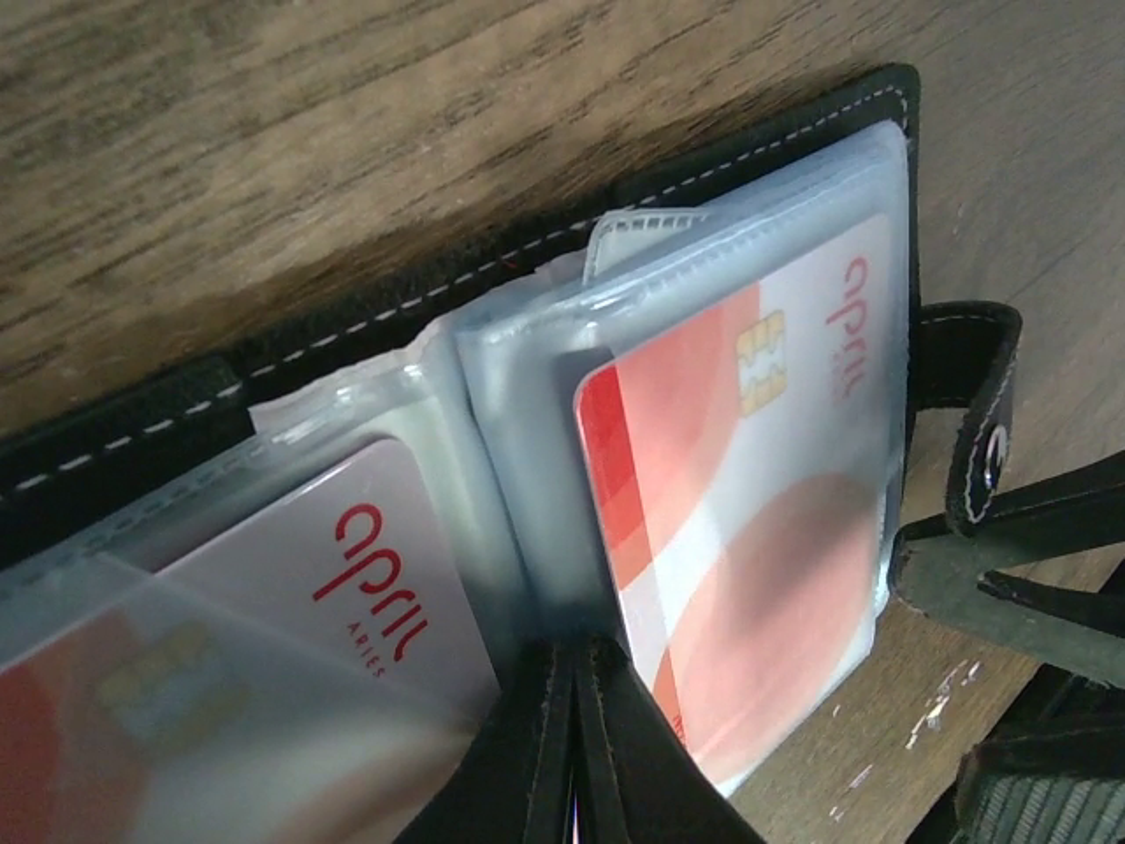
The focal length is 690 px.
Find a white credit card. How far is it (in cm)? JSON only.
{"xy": [345, 563], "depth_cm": 6.4}
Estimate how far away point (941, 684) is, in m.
0.21
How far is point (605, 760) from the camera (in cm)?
6.1
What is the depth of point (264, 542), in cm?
5.9
